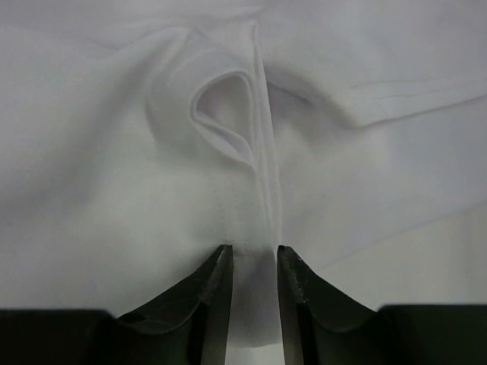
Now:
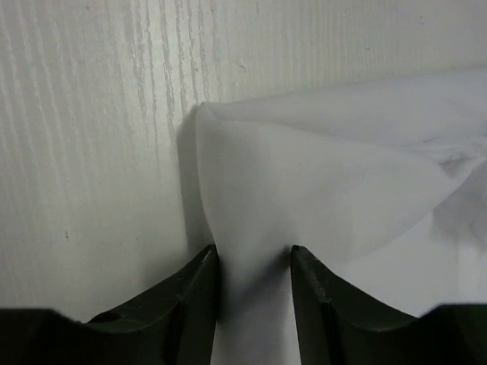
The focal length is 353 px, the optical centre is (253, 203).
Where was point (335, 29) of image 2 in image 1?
out of view
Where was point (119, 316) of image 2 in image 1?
on the gripper
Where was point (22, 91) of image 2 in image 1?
out of view
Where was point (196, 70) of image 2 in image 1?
out of view
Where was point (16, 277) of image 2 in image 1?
out of view
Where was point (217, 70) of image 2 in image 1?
out of view
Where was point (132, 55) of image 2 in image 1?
out of view
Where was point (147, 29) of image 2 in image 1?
out of view
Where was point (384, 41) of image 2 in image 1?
out of view
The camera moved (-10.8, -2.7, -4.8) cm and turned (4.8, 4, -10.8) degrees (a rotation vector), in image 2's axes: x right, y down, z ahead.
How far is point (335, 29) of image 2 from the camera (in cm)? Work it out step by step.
Match in image 1: out of view, so can't triangulate
Depth by eye ~ 16.4 cm
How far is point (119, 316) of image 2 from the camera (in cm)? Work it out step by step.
Match in image 1: it moves with the camera, so can't triangulate
Depth by eye ~ 7.5 cm
